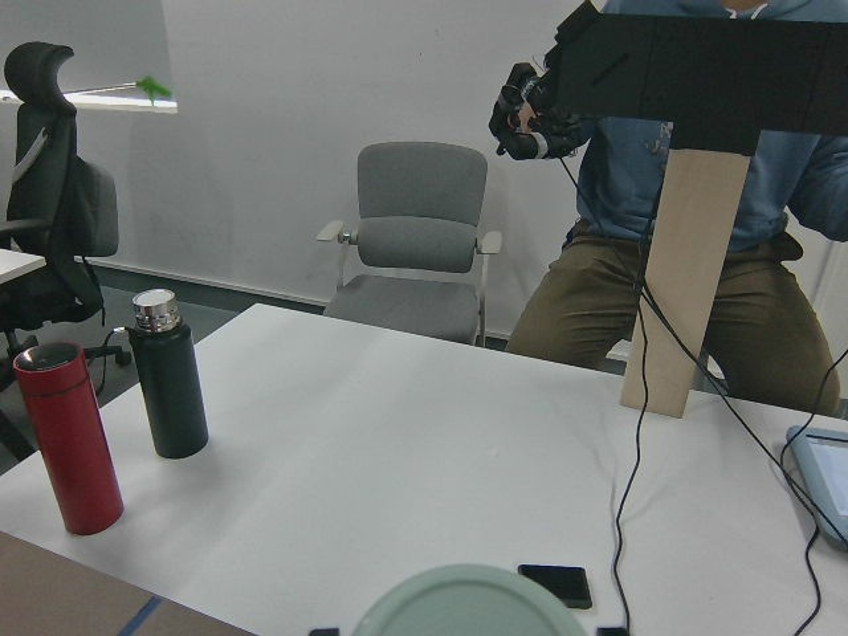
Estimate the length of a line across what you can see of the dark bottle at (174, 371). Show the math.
Physical size ≈ 6.8 cm
Endpoints: (139, 380), (194, 367)
Apparent size = sqrt((194 - 139)^2 + (380 - 367)^2) = 57 px
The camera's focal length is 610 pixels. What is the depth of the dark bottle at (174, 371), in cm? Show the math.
Depth = focal length * physical size / apparent size = 610 * 6.8 / 57 = 72.8 cm
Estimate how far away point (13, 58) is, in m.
1.920
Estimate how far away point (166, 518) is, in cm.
73.7
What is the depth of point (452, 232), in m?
2.125
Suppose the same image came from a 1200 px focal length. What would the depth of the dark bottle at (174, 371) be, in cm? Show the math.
Depth = focal length * physical size / apparent size = 1200 * 6.8 / 57 = 143.2 cm
